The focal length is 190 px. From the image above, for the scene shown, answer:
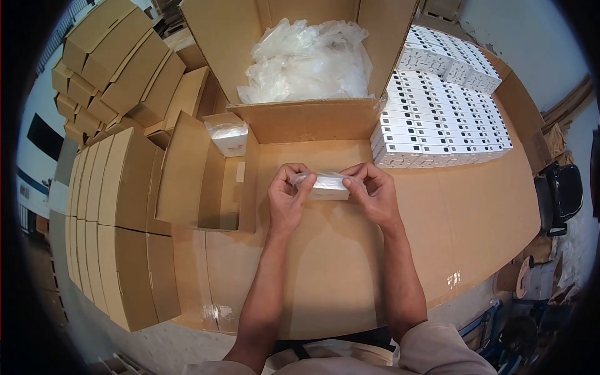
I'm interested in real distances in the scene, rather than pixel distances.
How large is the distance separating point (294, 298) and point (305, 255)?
10.0cm

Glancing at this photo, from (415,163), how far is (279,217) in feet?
1.075

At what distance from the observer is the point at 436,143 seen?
1.198 ft

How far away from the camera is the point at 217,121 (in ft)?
1.092

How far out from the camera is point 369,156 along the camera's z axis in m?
0.445

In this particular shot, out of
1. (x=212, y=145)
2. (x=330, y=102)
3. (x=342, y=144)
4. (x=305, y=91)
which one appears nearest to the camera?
(x=330, y=102)

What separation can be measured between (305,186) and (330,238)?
0.462 feet

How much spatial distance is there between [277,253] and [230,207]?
0.171 metres

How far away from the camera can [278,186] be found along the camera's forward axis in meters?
0.319

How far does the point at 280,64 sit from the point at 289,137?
6.73 inches

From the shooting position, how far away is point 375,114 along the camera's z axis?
0.357 meters

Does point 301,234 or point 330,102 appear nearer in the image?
point 330,102

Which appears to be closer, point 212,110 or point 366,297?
point 366,297

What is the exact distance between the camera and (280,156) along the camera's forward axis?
43.7 cm

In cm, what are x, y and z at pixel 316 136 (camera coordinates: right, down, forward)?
(0.9, -8.8, 44.0)

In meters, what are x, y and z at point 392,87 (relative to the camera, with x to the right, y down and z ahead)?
(0.200, -0.219, 0.418)

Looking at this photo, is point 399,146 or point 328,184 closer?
point 328,184

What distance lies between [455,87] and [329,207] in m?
0.548

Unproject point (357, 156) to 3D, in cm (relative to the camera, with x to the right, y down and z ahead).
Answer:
(10.6, -4.4, 44.7)

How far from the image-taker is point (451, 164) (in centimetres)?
42.6

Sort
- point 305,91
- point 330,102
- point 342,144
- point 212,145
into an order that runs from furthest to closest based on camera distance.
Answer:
point 342,144 → point 305,91 → point 212,145 → point 330,102

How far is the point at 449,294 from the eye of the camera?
32.1 cm

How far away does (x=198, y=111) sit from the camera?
400 millimetres
